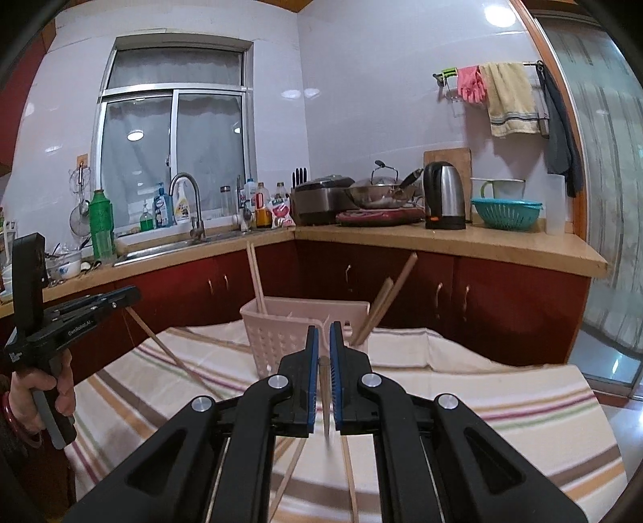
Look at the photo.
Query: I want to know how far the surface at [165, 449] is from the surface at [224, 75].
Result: Looks like 2174 mm.
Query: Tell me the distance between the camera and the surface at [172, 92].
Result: Depth: 1126 mm.
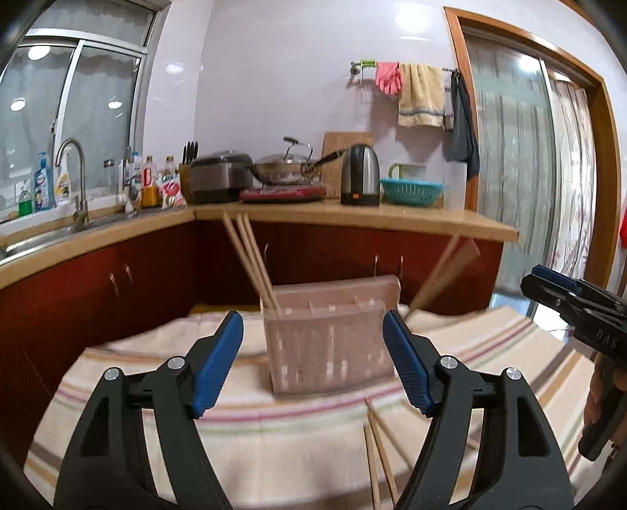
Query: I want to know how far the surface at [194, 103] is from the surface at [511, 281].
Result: Looks like 2505 mm.
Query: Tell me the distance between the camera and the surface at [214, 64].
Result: Depth: 1209 mm.
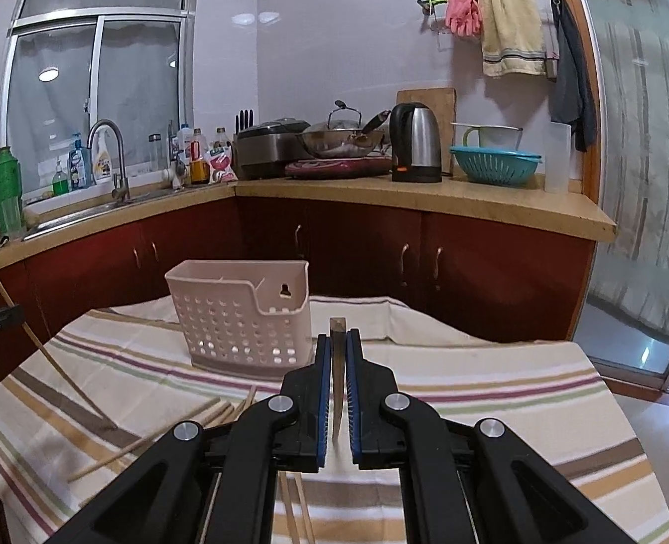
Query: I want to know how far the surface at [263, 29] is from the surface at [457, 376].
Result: Looks like 2018 mm.
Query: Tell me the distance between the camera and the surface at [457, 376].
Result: Depth: 363 mm.
